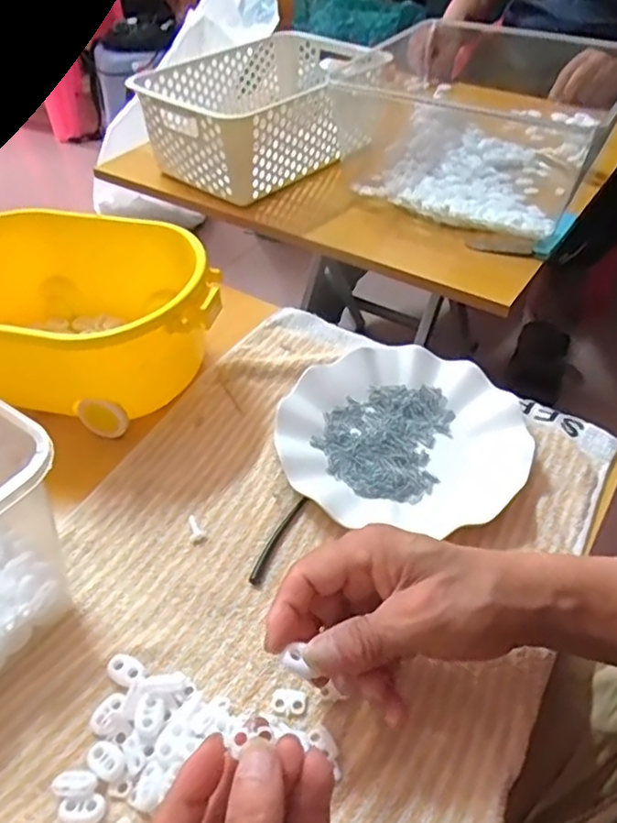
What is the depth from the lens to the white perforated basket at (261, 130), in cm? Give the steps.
Opposite edges: (144, 115), (368, 50)
Actual size parallel to the image plane ≈ 30.9 cm
Apparent size = sqrt((368 - 144)^2 + (115 - 50)^2) = 233 px
Focal length ≈ 630 px
Distance from the camera = focal length * actual size / apparent size = 630 * 30.9 / 233 = 83.5 cm
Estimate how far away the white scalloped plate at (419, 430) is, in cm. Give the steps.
Opposite edges: (274, 441), (535, 443)
Actual size parallel to the image plane ≈ 20.1 cm
Apparent size = sqrt((535 - 274)^2 + (443 - 441)^2) = 261 px
Distance from the camera = focal length * actual size / apparent size = 630 * 20.1 / 261 = 48.5 cm
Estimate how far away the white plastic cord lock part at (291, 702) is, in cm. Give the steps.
Opposite edges: (270, 702), (307, 702)
Actual size parallel to the image plane ≈ 2.1 cm
Apparent size = 307 - 270 = 37 px
Distance from the camera = focal length * actual size / apparent size = 630 * 2.1 / 37 = 35.8 cm
